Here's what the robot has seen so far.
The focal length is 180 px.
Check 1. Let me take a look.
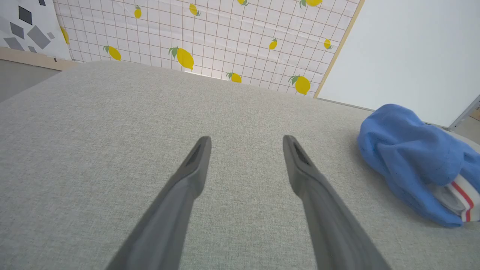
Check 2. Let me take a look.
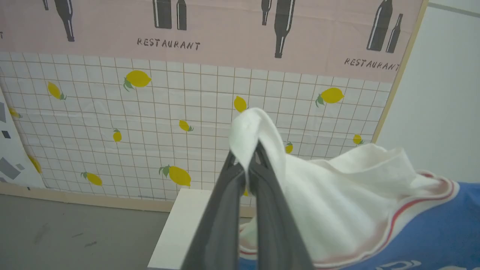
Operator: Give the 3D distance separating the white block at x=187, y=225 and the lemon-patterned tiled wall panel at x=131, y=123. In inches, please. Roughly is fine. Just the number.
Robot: 14
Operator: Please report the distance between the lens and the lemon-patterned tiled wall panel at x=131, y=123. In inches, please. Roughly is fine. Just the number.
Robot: 23
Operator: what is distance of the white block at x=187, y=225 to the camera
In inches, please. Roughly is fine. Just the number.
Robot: 21
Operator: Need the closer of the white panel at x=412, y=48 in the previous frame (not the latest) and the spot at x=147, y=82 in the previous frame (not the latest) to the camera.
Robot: spot at x=147, y=82 in the previous frame (not the latest)
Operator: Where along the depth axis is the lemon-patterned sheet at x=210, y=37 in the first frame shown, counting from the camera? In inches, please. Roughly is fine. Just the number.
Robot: 30
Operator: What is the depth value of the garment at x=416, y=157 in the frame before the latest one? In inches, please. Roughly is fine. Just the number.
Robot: 7
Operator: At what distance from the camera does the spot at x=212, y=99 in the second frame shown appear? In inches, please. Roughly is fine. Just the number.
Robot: 21
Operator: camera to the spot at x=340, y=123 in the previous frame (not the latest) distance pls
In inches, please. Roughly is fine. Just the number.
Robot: 13
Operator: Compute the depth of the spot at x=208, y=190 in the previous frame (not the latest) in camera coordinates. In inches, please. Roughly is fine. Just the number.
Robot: 7
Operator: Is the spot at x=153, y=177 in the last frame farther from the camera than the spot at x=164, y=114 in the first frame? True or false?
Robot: True
